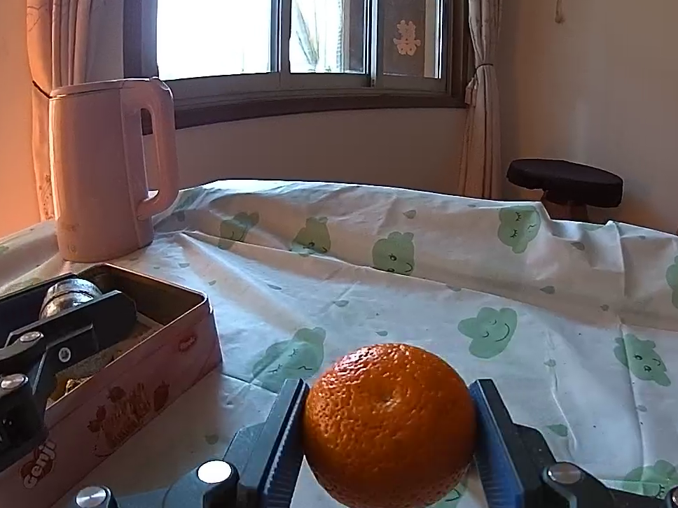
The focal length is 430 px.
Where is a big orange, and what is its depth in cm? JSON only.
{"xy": [389, 422], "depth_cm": 9.3}
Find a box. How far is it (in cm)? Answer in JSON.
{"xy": [171, 350], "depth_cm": 23.7}
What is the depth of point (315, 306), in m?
0.356
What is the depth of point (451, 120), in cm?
222.4
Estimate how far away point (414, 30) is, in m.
1.994
